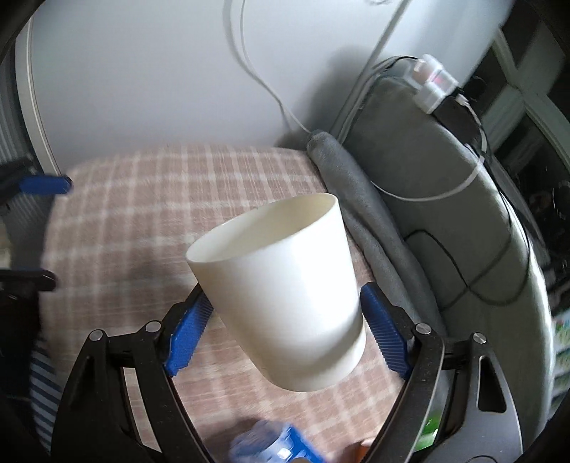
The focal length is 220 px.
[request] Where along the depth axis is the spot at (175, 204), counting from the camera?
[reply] 241 millimetres
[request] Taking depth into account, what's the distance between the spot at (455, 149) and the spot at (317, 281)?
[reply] 256 millimetres
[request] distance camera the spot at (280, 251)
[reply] 68 millimetres
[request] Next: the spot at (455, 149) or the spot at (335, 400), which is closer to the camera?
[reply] the spot at (335, 400)
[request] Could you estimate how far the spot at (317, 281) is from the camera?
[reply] 76 millimetres
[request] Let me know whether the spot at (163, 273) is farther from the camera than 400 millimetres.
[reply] nope
